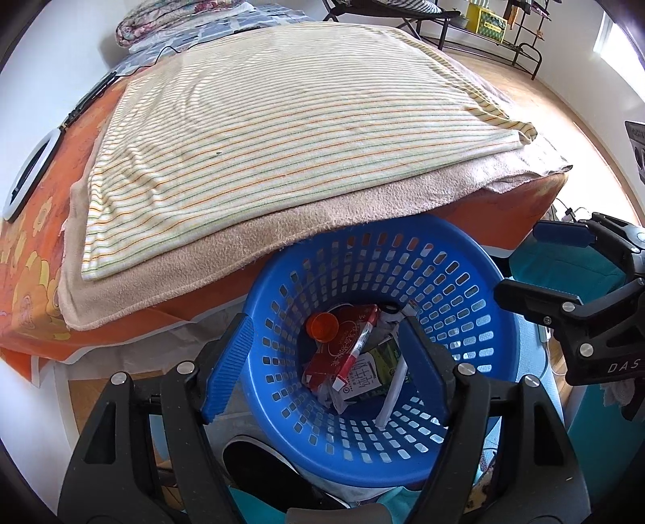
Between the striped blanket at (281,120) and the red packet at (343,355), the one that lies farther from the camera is the red packet.
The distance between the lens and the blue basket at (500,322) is 0.193 m.
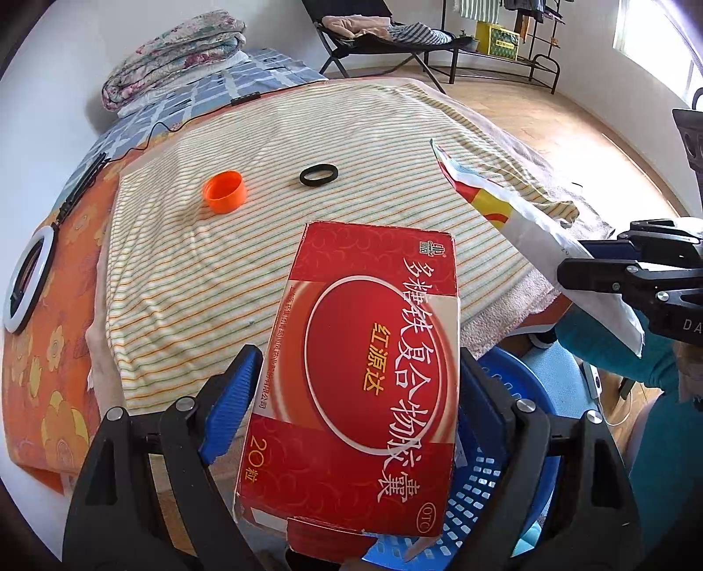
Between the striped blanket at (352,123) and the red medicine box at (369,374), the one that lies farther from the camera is the striped blanket.
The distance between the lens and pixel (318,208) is 0.255 m.
